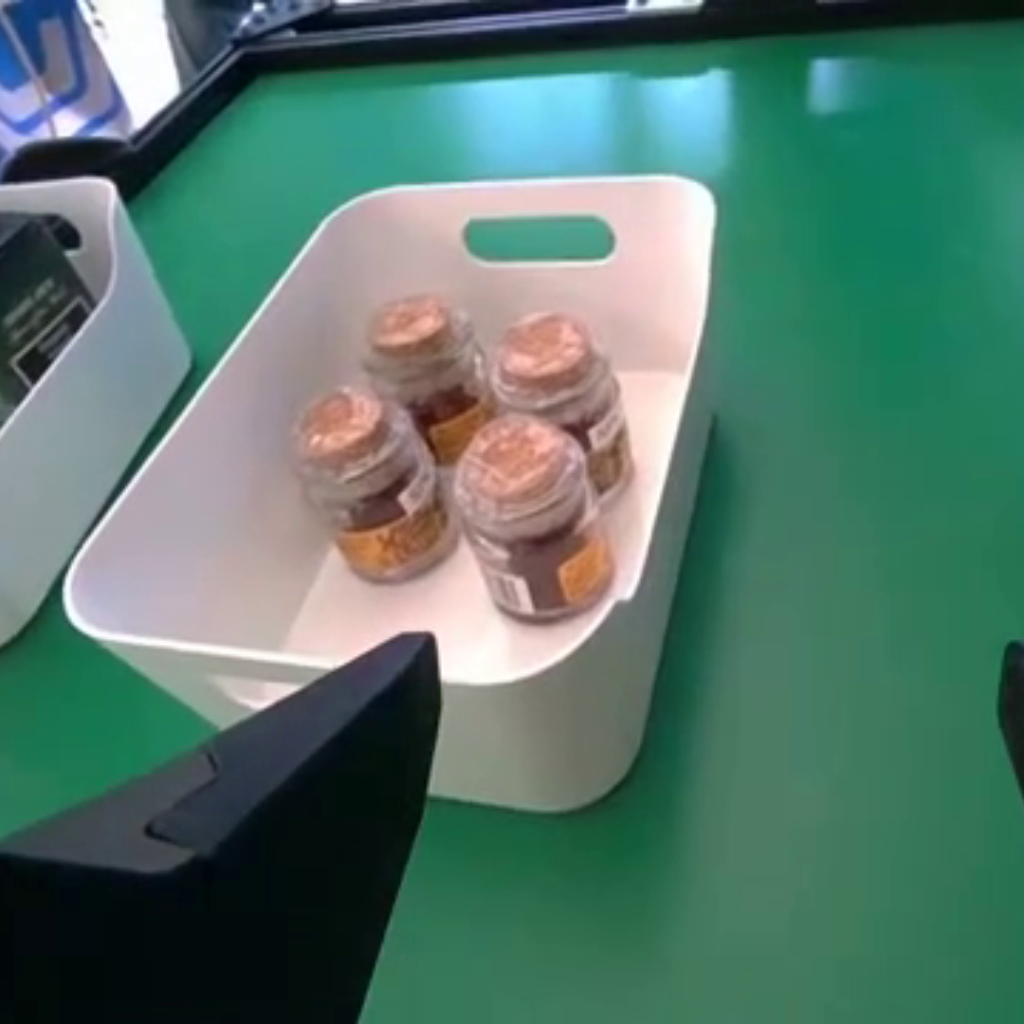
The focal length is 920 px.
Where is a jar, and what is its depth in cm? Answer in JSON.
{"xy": [527, 502], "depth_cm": 25.3}
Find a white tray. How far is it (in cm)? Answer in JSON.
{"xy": [211, 587], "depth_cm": 27.3}
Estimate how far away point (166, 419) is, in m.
0.403
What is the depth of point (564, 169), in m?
0.492
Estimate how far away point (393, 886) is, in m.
0.092
